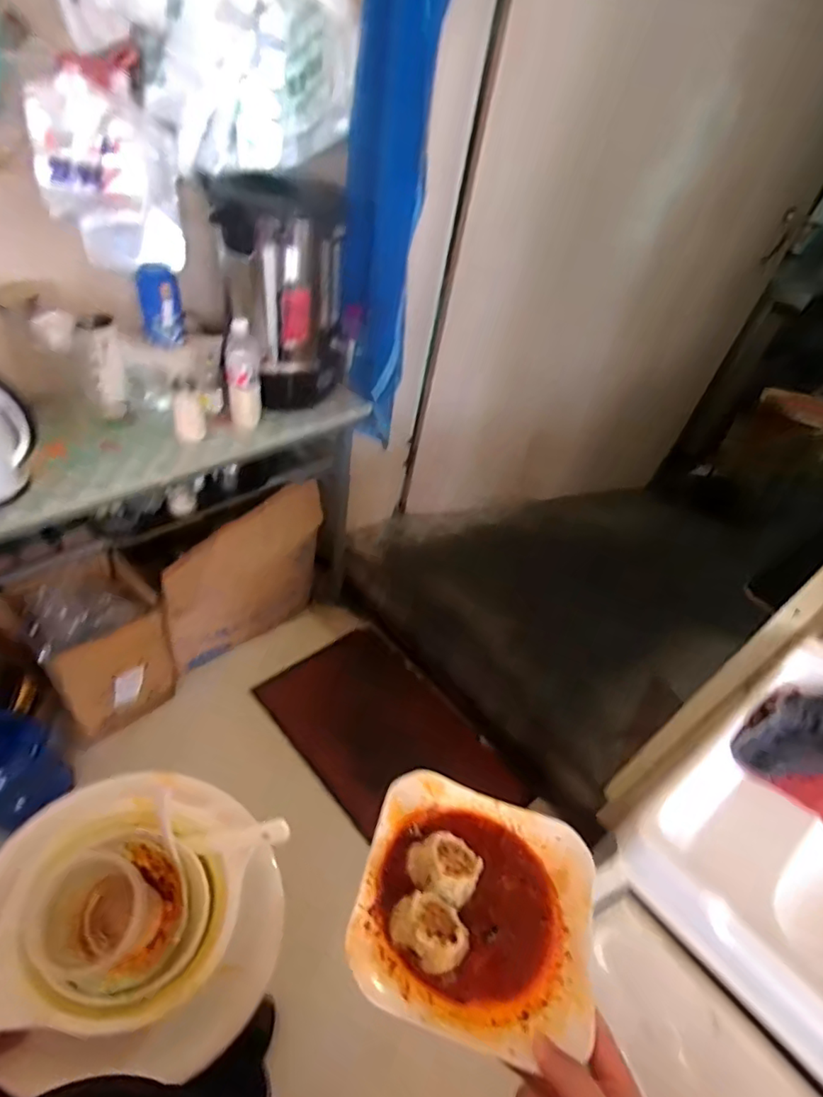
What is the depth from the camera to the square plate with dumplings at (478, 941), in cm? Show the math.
Edge pixels: (470, 788), (470, 1049)
Physical size parallel to the image plane ≈ 18.6 cm
Size in the image = 1049 - 788 = 261 px
Focal length ≈ 550 px
Distance = focal length × physical size / size in the image = 550 × 18.6 / 261 = 39.2 cm
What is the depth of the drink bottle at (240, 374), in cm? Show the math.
Edge pixels: (239, 317), (245, 431)
Physical size parallel to the image plane ≈ 26.7 cm
Size in the image = √((245 - 239)² + (431 - 317)²) = 114 px
Distance = focal length × physical size / size in the image = 550 × 26.7 / 114 = 128.8 cm
